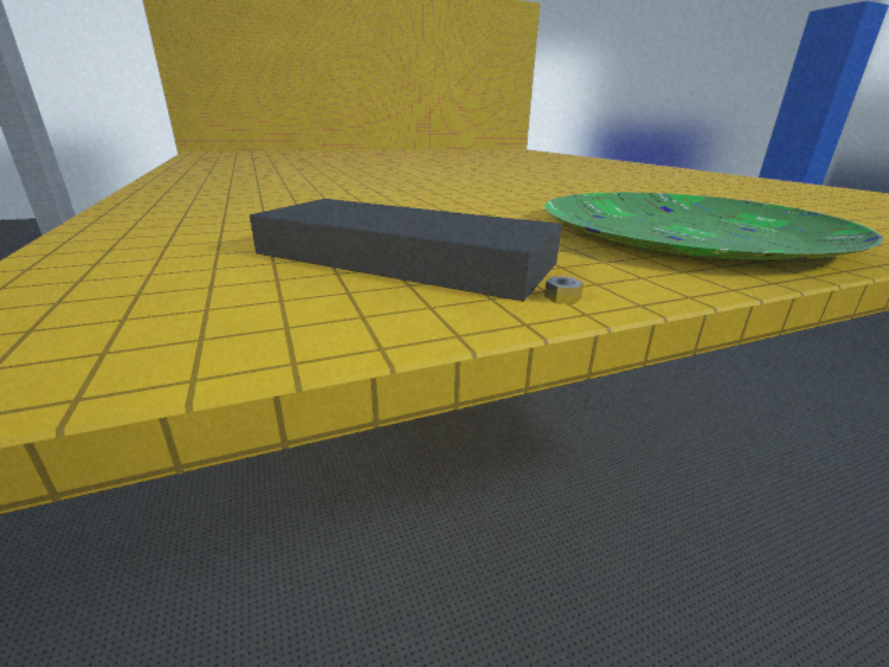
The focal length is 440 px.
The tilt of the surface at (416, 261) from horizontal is 90 deg.
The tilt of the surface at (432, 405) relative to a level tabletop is 89 deg.
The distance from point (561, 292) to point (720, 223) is 312 mm.
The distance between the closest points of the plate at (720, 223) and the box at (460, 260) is 47 mm.
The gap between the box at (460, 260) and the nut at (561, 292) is 8 mm.
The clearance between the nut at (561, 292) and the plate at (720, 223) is 91 mm.
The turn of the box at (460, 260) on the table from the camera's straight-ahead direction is 65 deg.
